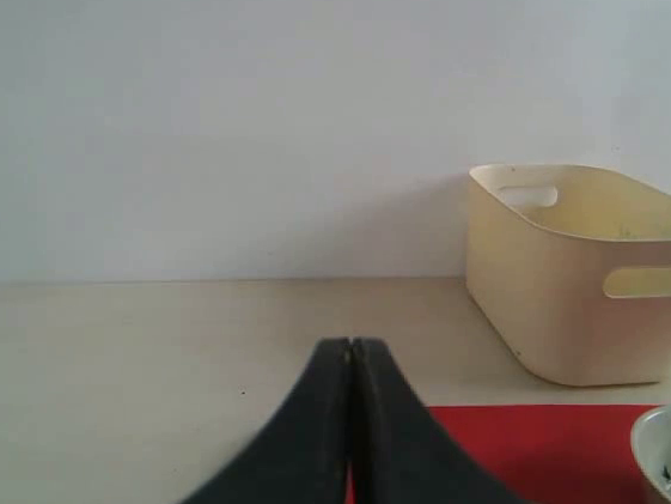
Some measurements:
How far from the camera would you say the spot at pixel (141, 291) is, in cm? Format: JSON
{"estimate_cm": 66.8}
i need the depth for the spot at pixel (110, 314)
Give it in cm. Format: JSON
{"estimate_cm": 61.8}
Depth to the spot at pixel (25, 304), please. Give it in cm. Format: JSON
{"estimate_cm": 63.4}
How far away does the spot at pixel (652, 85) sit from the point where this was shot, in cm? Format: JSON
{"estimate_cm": 62.6}
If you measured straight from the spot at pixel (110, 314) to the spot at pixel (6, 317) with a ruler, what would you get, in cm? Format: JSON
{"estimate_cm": 10.0}
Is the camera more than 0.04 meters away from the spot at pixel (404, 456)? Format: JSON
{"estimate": true}
